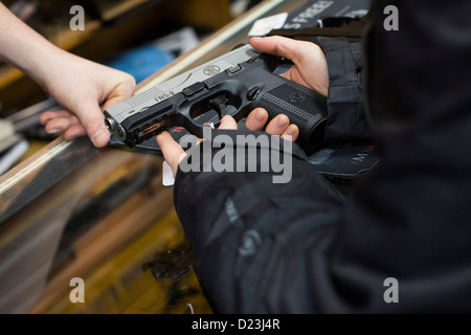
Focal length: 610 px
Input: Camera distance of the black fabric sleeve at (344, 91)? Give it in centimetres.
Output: ~67.5cm
